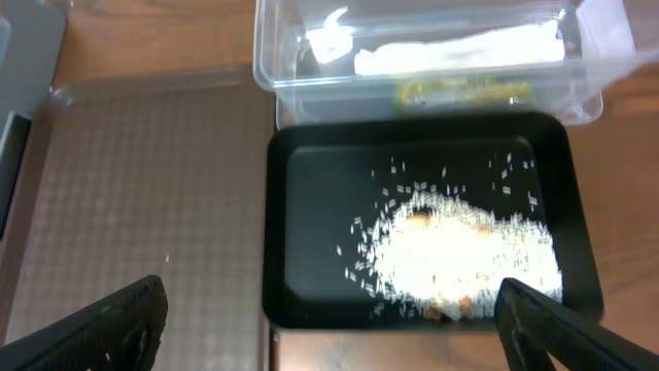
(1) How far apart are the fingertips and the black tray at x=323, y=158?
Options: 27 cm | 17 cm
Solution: 27 cm
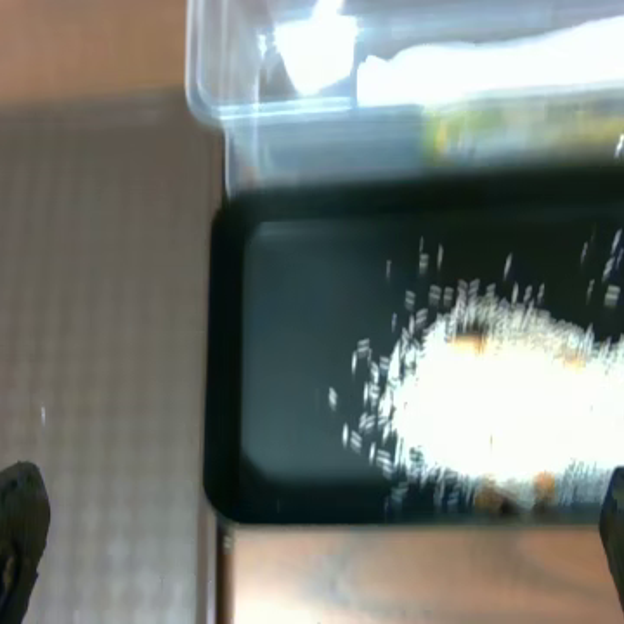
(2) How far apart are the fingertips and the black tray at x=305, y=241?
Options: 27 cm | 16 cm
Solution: 27 cm
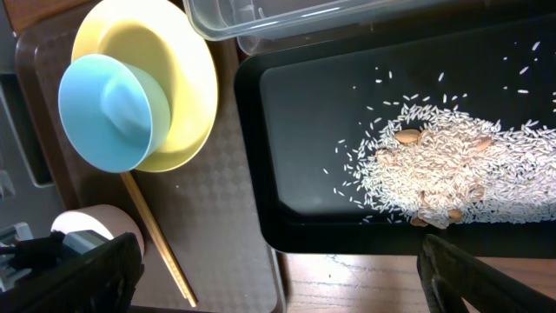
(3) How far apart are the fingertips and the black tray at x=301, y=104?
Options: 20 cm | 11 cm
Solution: 20 cm
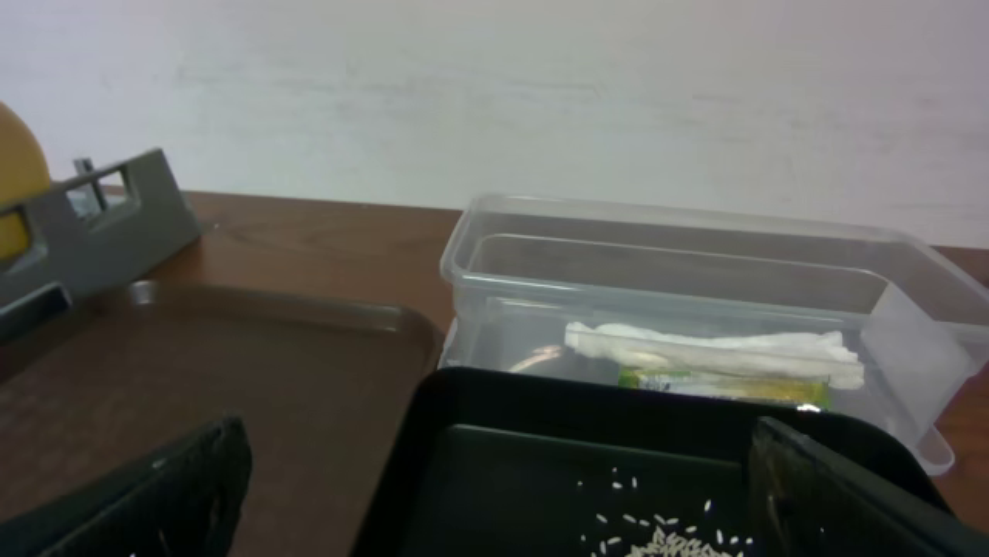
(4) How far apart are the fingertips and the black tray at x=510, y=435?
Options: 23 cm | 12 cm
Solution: 23 cm
